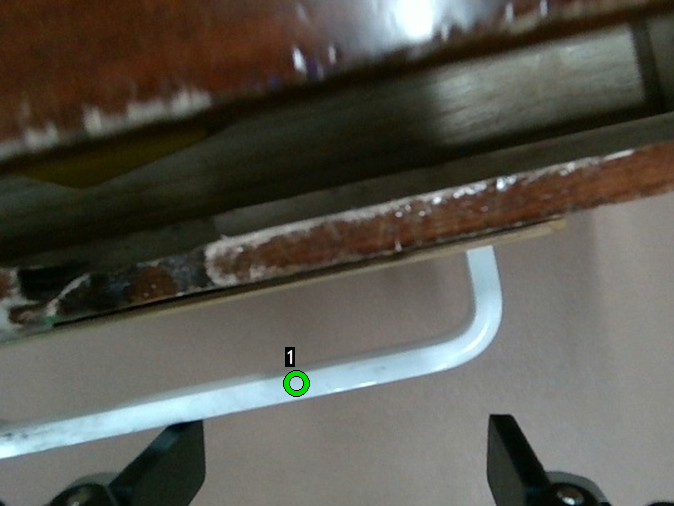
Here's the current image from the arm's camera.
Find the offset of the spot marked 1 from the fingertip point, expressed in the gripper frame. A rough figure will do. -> left 12 millimeters; up 29 millimeters; back 26 millimeters
